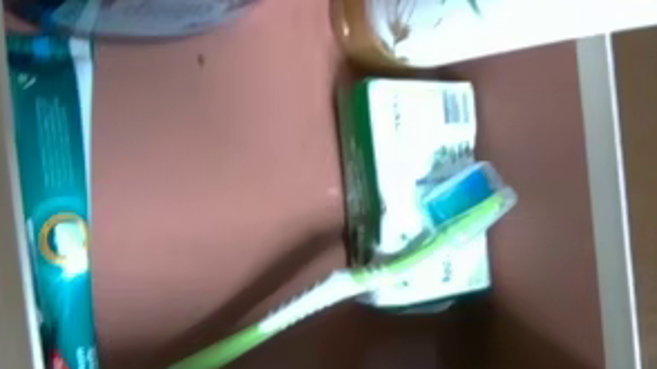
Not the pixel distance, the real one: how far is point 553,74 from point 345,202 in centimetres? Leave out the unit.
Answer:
9.4
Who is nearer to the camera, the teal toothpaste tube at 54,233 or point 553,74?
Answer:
teal toothpaste tube at 54,233
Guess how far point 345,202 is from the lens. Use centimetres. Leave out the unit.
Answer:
29.3
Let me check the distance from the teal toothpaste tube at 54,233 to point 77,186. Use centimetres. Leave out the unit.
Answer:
1.6
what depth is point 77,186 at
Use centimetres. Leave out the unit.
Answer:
22.0
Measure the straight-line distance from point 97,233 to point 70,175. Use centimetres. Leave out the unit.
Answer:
3.1
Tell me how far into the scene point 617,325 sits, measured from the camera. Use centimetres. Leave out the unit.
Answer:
24.8
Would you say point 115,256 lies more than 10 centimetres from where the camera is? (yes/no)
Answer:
yes
